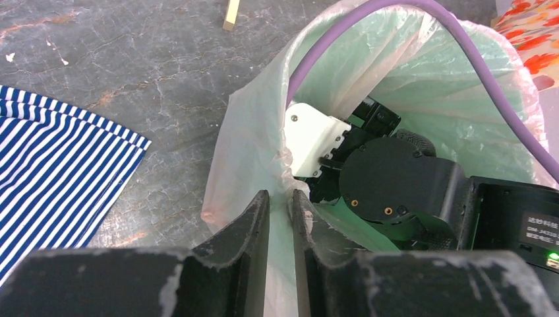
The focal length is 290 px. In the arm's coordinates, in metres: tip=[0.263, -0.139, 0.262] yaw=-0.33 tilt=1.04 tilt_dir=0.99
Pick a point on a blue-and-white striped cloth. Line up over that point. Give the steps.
Blue-and-white striped cloth: pixel (72, 154)
Spot straight below the gripper: (280, 195)
Error right in the image: about -0.151 m
Error up in the image: about 0.042 m
Image right, in the arm's axes = (cos(yaw), sin(yaw)) = (cos(-0.33), sin(-0.33)) = (0.946, -0.324)
Image up, in the arm's axes = (-sin(yaw), cos(yaw)) = (0.324, 0.946)
Move = error right * image right + error up * image up = -0.151 * (0.946, -0.324) + 0.042 * (0.324, 0.946) = (-0.129, 0.089) m
Goal = tip + move = (0.263, -0.139) + (-0.129, 0.089) = (0.134, -0.050) m
Length of the move = sqrt((-0.129)^2 + 0.089^2) = 0.157 m
Lined up before moving (within 0.02 m)? 0.157 >= 0.02, so no
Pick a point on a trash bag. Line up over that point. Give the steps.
Trash bag: pixel (395, 61)
Spot straight below the gripper: (280, 195)
Error right in the image: about 0.101 m
Error up in the image: about 0.098 m
Image right, in the arm's axes = (cos(yaw), sin(yaw)) = (cos(-0.33), sin(-0.33)) = (0.946, -0.324)
Image up, in the arm's axes = (-sin(yaw), cos(yaw)) = (0.324, 0.946)
Move = error right * image right + error up * image up = 0.101 * (0.946, -0.324) + 0.098 * (0.324, 0.946) = (0.127, 0.060) m
Goal = tip + move = (0.263, -0.139) + (0.127, 0.060) = (0.390, -0.079) m
Length of the move = sqrt(0.127^2 + 0.060^2) = 0.140 m
Lined up before moving (within 0.02 m)? 0.140 >= 0.02, so no
